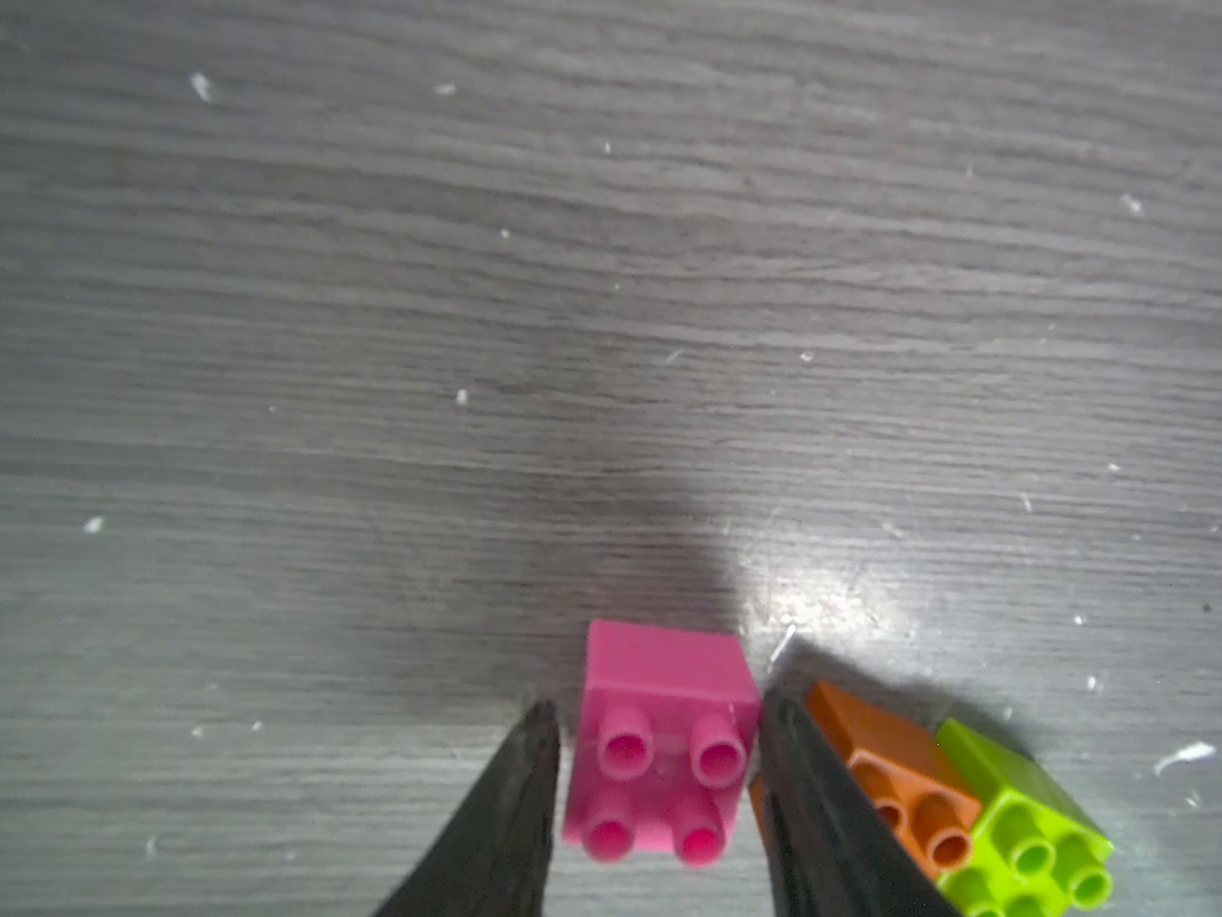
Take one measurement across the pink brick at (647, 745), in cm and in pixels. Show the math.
Actual size ~ 2.9 cm
Opposite edges: (578, 737), (750, 758)
Size in pixels = sqrt((750 - 578)**2 + (758 - 737)**2) = 173 px
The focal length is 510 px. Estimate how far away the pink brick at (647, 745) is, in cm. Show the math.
Depth = focal length * actual size / size in pixels = 510 * 2.9 / 173 = 8.5 cm
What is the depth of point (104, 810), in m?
0.10
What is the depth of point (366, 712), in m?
0.10
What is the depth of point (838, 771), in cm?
7.5
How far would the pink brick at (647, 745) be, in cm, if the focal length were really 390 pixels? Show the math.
Depth = focal length * actual size / size in pixels = 390 * 2.9 / 173 = 6.5 cm
